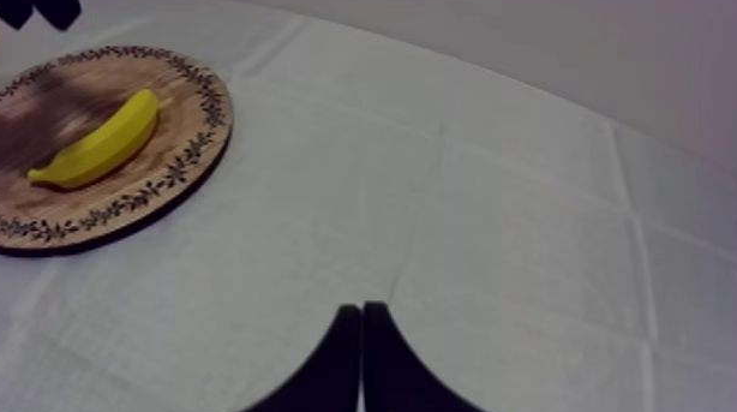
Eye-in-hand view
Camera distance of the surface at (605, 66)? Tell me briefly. From the lens, the surface at (605, 66) is about 56.0 cm away.
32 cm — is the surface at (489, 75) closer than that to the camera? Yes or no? No
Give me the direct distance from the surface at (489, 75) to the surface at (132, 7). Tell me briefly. The distance separating the surface at (489, 75) and the surface at (132, 7) is roughly 50.3 cm.
